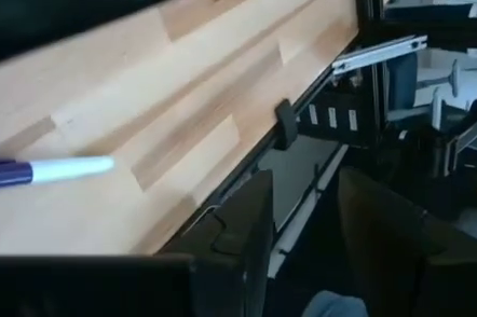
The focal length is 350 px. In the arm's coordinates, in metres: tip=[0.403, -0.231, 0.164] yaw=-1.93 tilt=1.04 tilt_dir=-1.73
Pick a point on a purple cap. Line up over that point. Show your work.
Purple cap: pixel (27, 171)
Going straight down, the gripper lands at: (37, 133)
Offset right in the image ≈ -0.010 m
Offset up in the image ≈ -0.019 m
Image right, in the arm's axes = (cos(yaw), sin(yaw)) = (cos(-1.93), sin(-1.93)) = (-0.352, -0.936)
Image up, in the arm's axes = (-sin(yaw), cos(yaw)) = (0.936, -0.352)
Move = offset right × image right + offset up × image up = -0.010 × (-0.352, -0.936) + (-0.019) × (0.936, -0.352) = (-0.014, 0.016) m
Target = tip + move = (0.403, -0.231) + (-0.014, 0.016) = (0.389, -0.215) m
Distance to move = √((-0.014)² + 0.016²) = 0.021 m
Lined up to begin with (within 0.02 m)? 0.021 ≥ 0.02, so no
